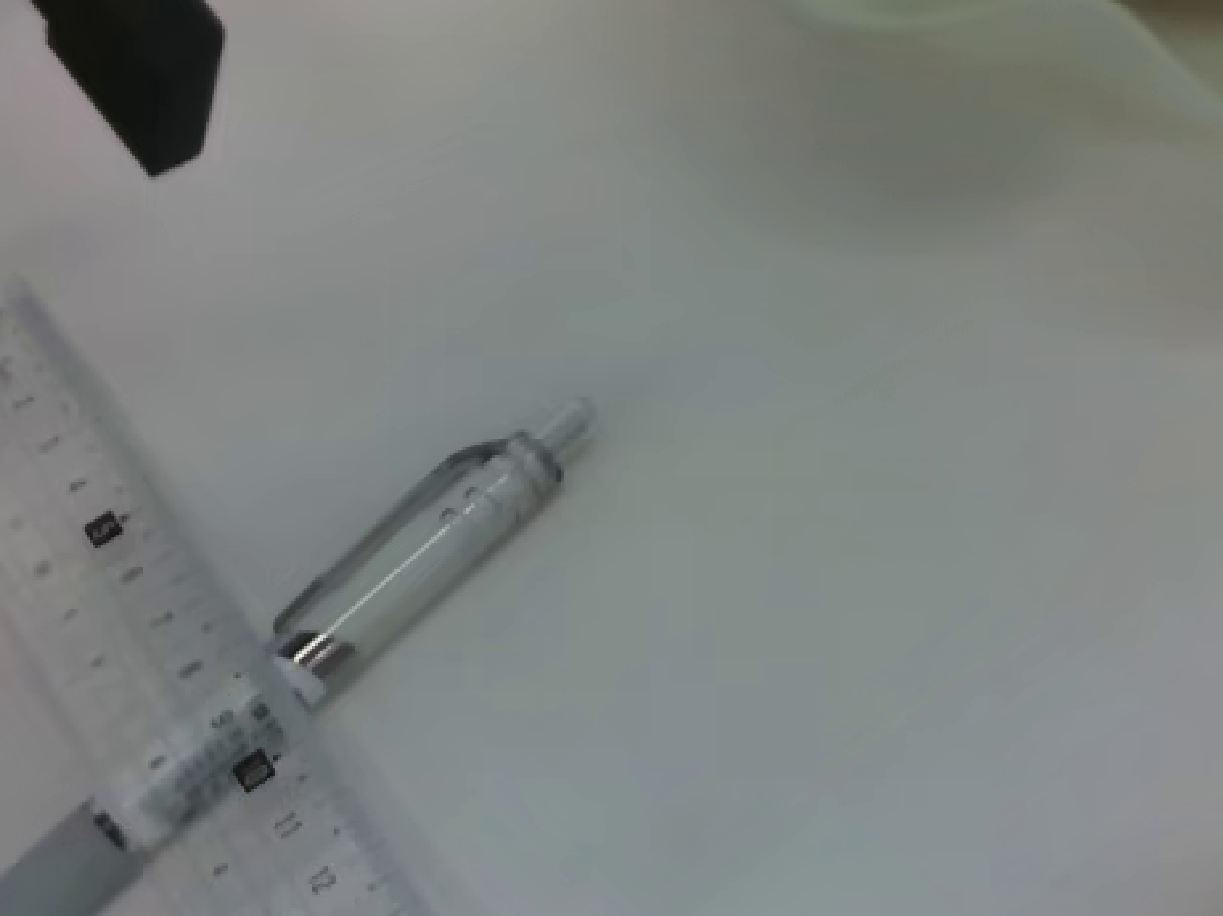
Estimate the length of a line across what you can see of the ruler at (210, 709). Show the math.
Real size ≈ 2.9 cm
Opposite edges: (101, 774), (274, 672)
Size in the image = √((274 − 101)² + (774 − 672)²) = 201 px
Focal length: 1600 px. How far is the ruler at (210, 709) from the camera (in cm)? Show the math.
Distance = focal length × real size ÷ size in the image = 1600 × 2.9 ÷ 201 = 23.1 cm
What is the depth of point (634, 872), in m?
0.230
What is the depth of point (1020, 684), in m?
0.239
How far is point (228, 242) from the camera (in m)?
0.273
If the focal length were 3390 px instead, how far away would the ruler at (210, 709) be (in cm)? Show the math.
Distance = focal length × real size ÷ size in the image = 3390 × 2.9 ÷ 201 = 48.9 cm
